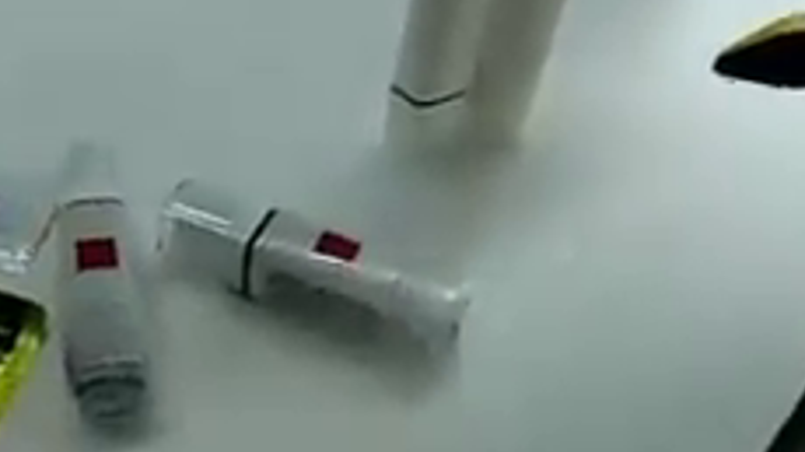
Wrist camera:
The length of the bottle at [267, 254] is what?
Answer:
The overall length of the bottle at [267, 254] works out to 125mm.
